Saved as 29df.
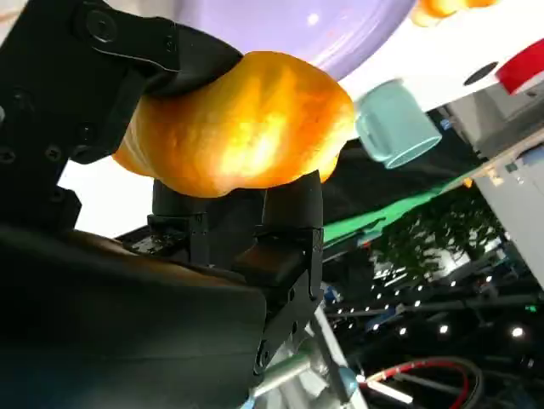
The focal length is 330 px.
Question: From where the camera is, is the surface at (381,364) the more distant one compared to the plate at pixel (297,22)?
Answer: Yep.

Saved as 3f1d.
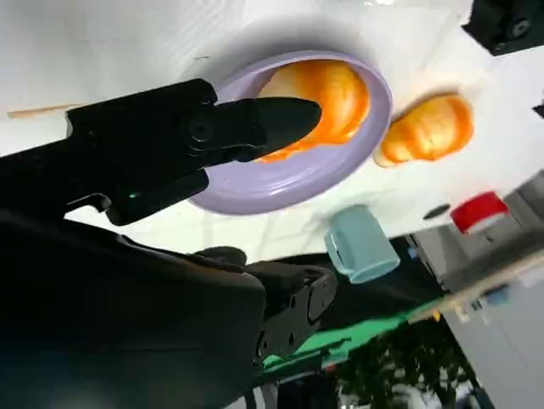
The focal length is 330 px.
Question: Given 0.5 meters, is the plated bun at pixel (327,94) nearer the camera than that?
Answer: Yep.

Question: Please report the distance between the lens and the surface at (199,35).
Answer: 0.20 meters.

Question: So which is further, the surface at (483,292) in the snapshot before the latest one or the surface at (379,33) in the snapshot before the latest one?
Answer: The surface at (483,292) in the snapshot before the latest one.

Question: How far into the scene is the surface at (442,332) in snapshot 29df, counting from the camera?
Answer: 4.63 meters.

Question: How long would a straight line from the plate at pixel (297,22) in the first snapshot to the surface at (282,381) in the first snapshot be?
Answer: 1.12 meters.

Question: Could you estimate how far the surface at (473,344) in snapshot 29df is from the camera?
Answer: 4.14 meters.

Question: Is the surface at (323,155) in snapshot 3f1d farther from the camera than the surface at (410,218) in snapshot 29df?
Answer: Nope.

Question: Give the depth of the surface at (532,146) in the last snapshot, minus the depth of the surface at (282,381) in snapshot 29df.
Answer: -0.59 meters.

